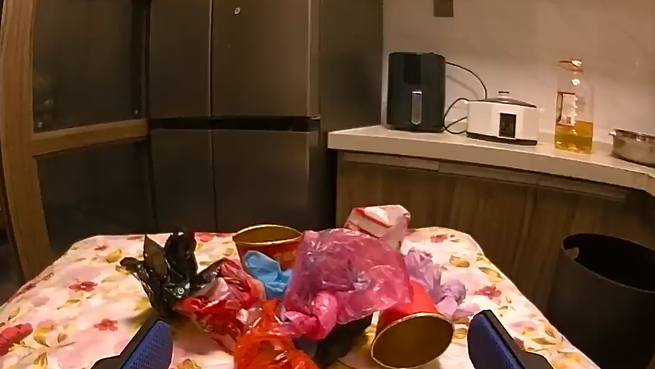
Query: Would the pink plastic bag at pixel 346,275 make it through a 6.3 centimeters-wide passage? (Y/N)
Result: N
